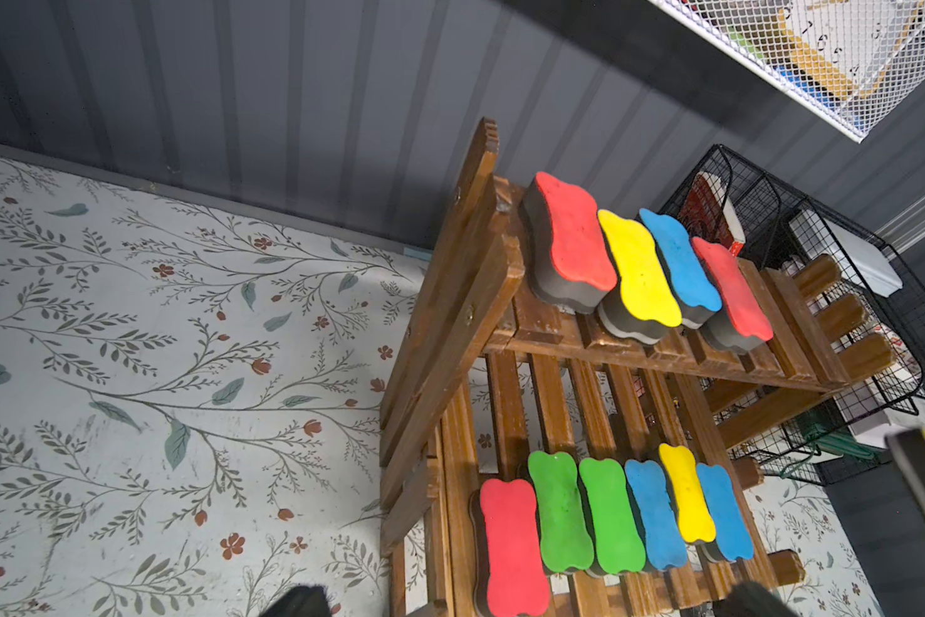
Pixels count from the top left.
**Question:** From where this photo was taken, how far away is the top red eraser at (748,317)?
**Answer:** 9.3 inches

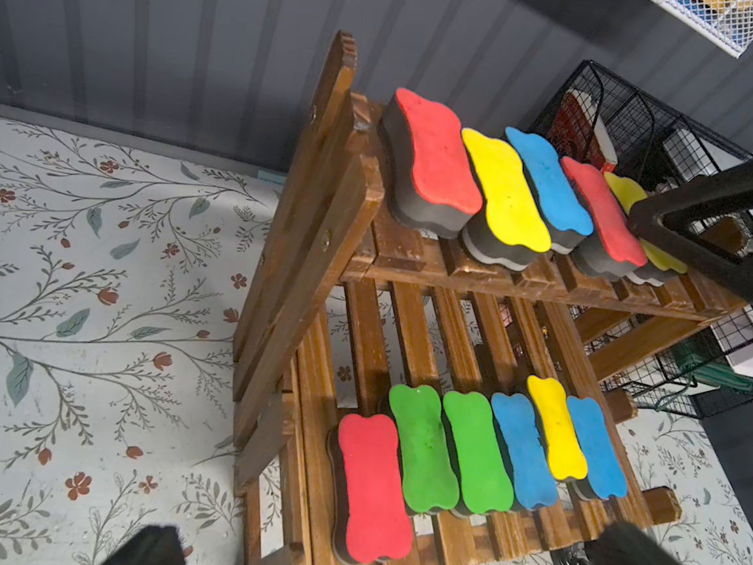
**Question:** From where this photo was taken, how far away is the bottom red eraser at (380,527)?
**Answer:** 8.8 inches

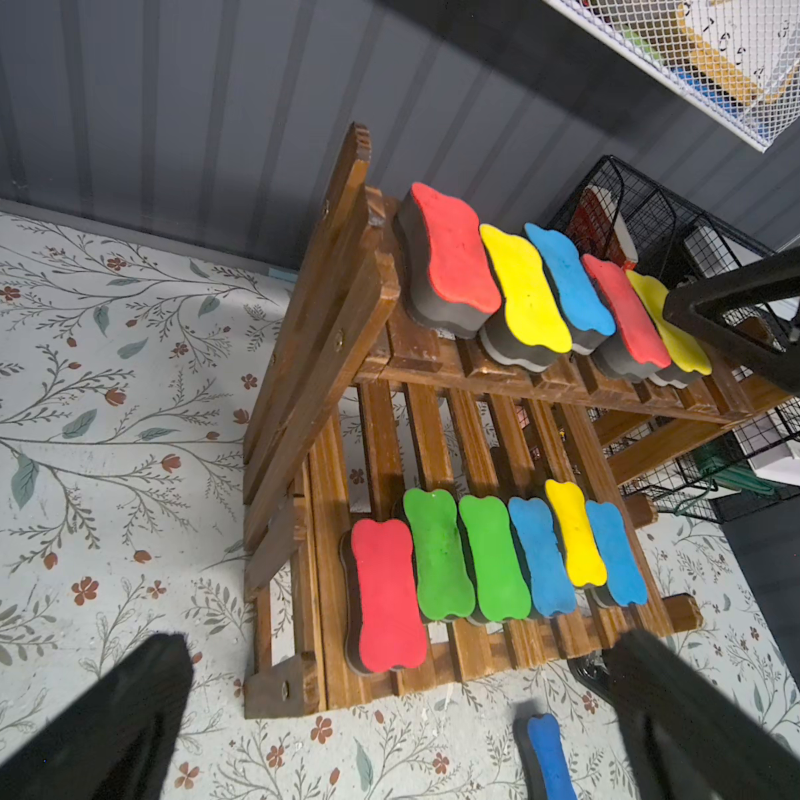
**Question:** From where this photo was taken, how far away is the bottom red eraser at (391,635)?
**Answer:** 8.7 inches

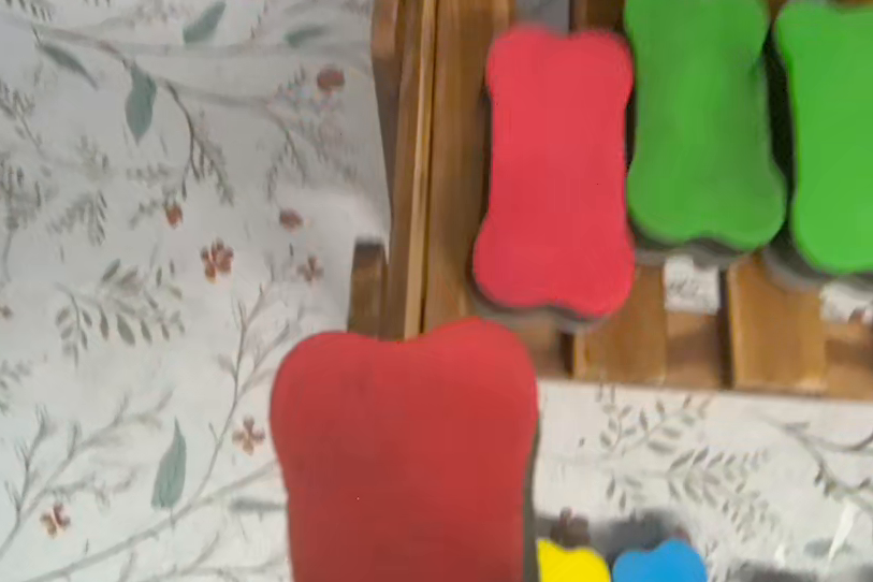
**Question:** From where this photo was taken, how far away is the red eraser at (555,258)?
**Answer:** 6.7 inches

